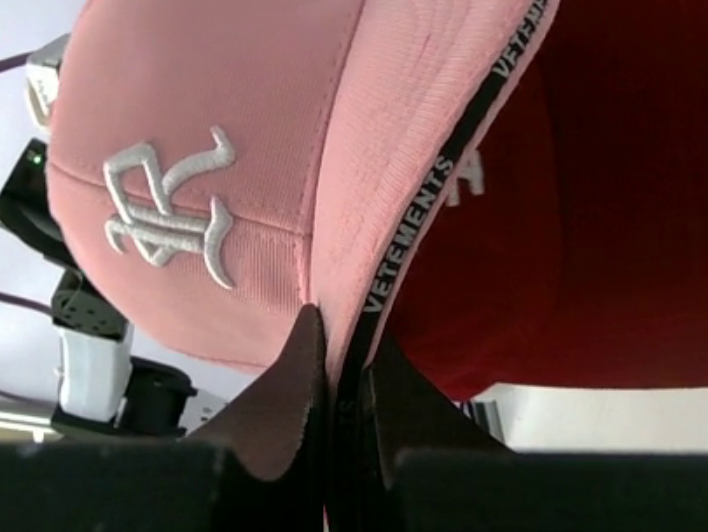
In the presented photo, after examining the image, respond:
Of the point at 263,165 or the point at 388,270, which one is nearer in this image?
the point at 388,270

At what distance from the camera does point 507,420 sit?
691 millimetres

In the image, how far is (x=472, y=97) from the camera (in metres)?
0.112

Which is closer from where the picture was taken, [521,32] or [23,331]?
[521,32]

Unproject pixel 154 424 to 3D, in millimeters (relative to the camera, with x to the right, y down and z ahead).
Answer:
(-203, 159, 704)

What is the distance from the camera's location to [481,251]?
0.205 meters

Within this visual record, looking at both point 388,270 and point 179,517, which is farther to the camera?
point 388,270

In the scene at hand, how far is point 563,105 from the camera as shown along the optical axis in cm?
18.5

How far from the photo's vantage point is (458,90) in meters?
0.114

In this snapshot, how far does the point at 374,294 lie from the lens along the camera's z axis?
11.0 cm

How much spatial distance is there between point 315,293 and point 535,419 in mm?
504

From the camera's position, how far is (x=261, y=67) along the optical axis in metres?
0.167

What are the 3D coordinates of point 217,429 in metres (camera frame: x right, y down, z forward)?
(-0.016, 0.019, 0.082)

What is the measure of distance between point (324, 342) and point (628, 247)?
0.376ft

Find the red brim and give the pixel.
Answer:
[684, 123]

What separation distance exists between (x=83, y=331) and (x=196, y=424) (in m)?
0.205

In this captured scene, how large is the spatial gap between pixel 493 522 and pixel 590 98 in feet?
0.554

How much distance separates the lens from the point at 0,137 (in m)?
0.992
